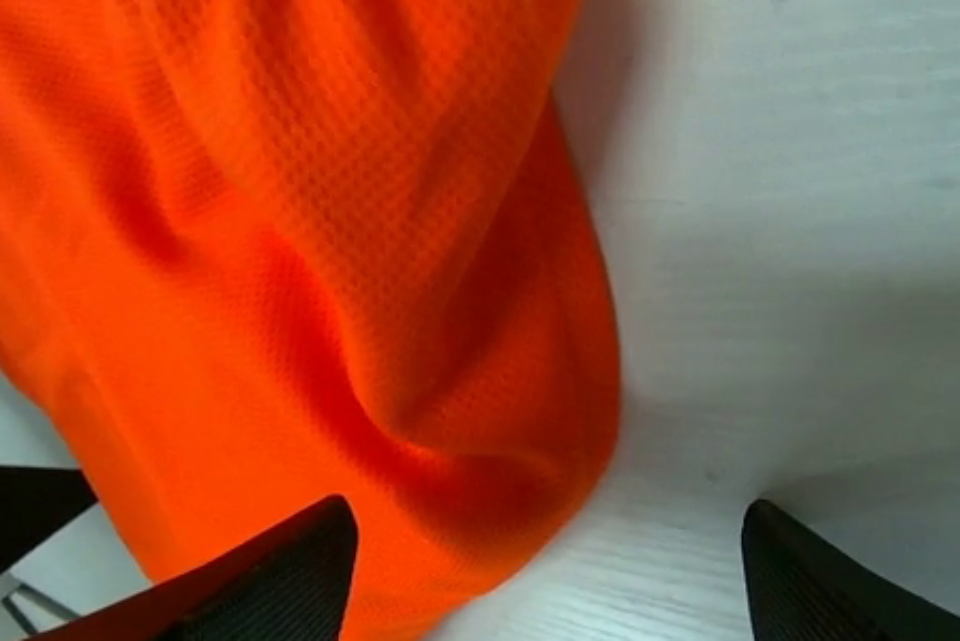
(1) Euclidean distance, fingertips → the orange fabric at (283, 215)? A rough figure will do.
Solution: 7 centimeters.
